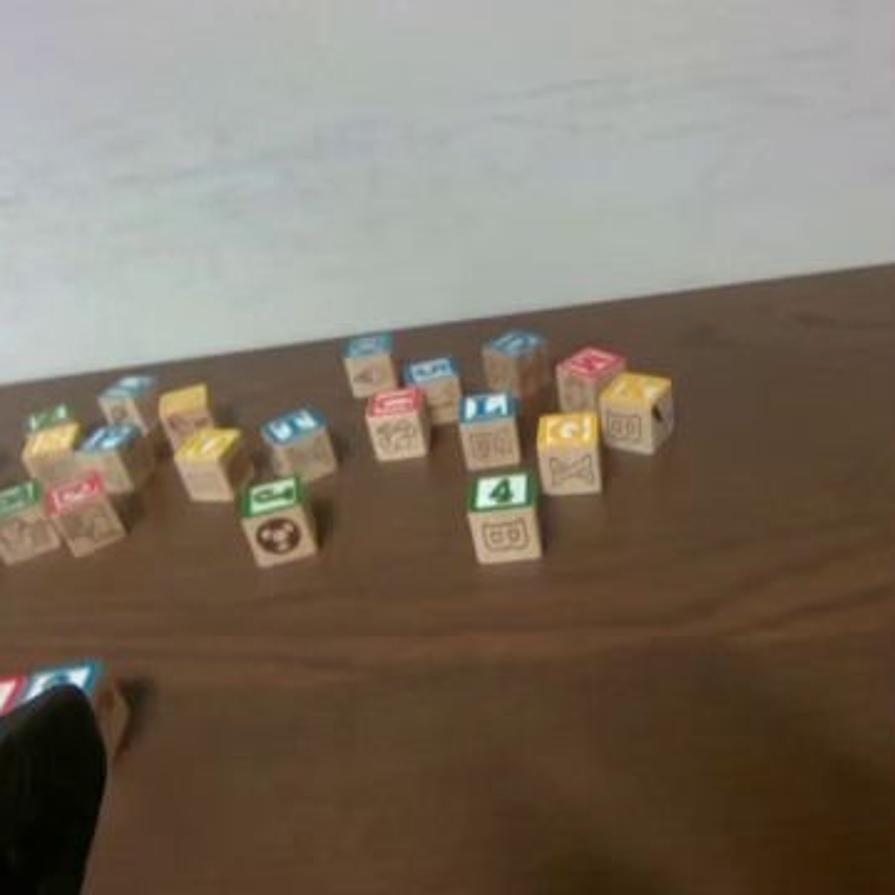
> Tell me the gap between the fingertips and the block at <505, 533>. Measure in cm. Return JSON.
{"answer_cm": 27.4}
